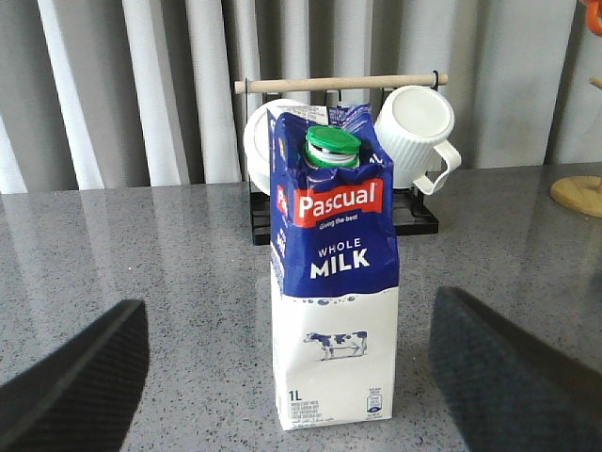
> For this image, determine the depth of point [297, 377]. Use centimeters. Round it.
Depth: 28 centimeters.
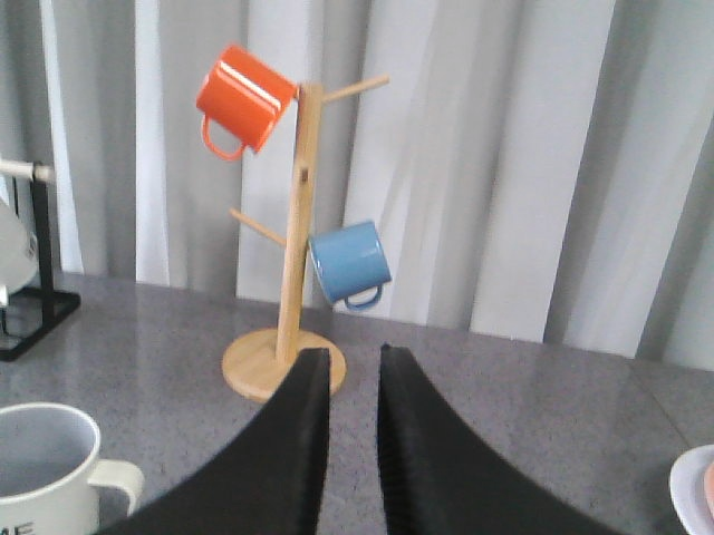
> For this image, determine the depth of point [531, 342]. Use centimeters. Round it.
Depth: 71 centimeters.
